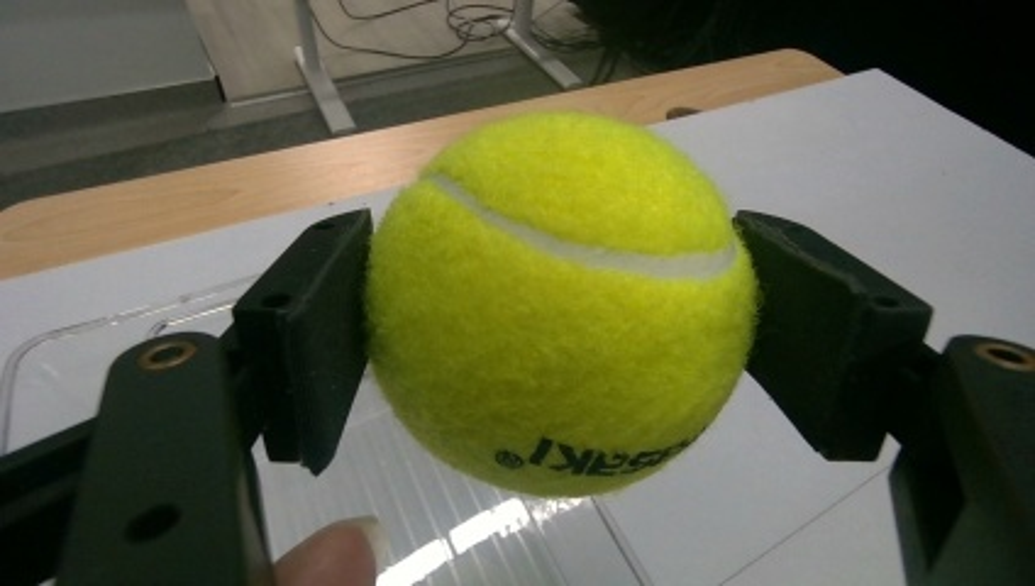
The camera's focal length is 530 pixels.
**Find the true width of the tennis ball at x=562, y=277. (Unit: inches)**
approximately 2.7 in

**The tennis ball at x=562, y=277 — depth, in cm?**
approximately 7.7 cm

